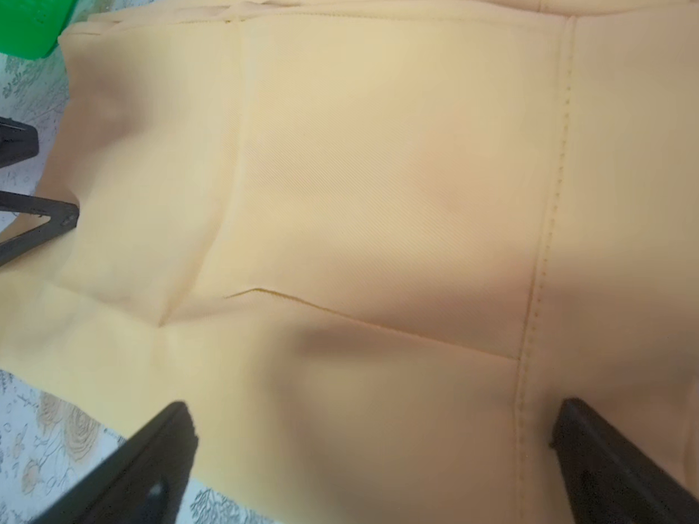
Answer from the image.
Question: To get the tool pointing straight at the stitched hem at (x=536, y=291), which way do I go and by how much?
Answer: right by 4.5 cm, then up by 2.1 cm

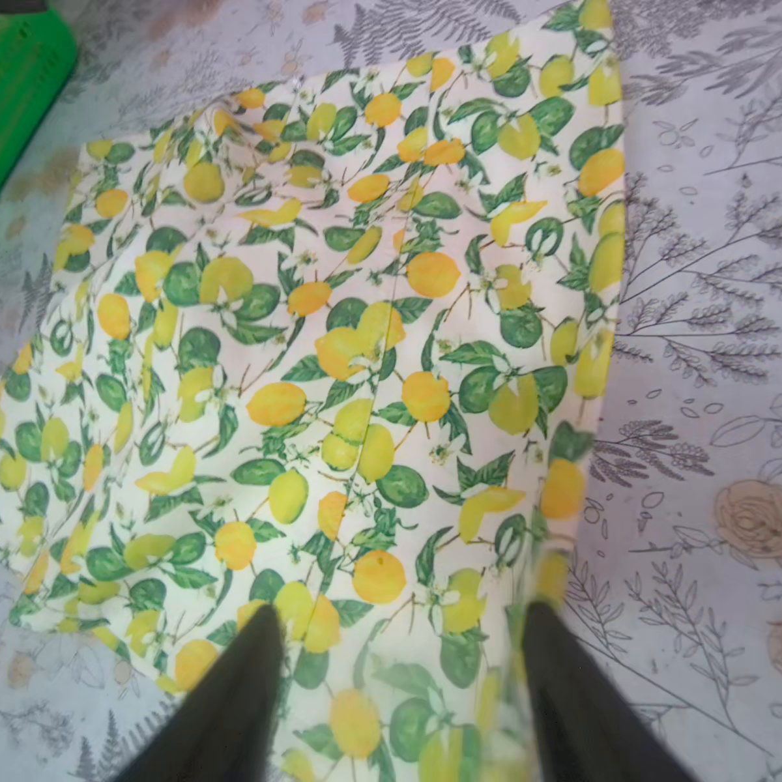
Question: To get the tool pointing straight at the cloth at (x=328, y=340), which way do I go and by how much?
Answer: left by 3.7 cm, then up by 1.3 cm

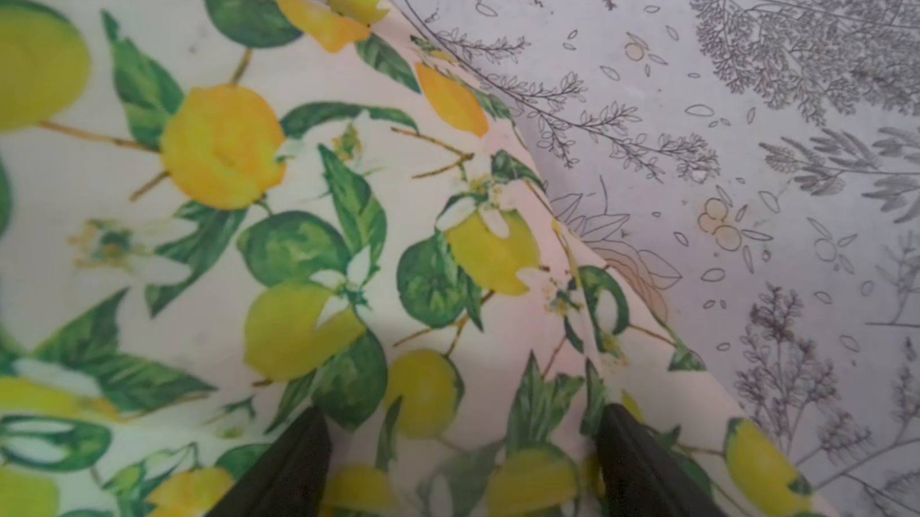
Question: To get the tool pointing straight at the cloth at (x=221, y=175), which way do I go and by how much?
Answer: left by 5.4 cm, then up by 5.7 cm

